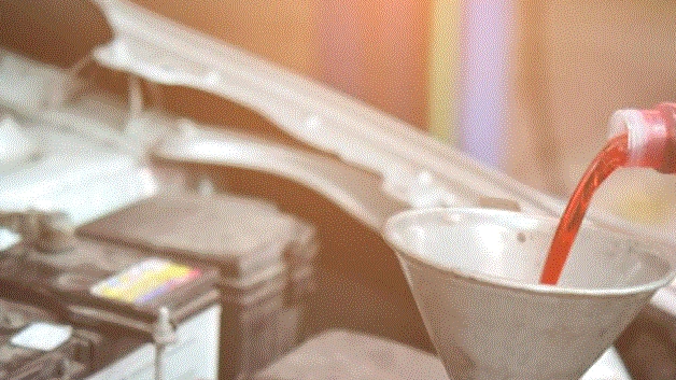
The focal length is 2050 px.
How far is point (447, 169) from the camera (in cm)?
175.0
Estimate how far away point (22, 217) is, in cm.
151.6
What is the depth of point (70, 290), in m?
1.445
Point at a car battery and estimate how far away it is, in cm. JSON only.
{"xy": [135, 309], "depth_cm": 142.7}
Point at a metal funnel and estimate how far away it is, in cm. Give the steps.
Pixel: (513, 310)
Edge pixels: (383, 234), (620, 334)
Apparent size = sqrt((620 - 383)^2 + (334 - 234)^2) = 257 px
Actual size: about 14.4 cm
Distance from the camera = focal length * actual size / apparent size = 2050 * 14.4 / 257 = 114.9 cm
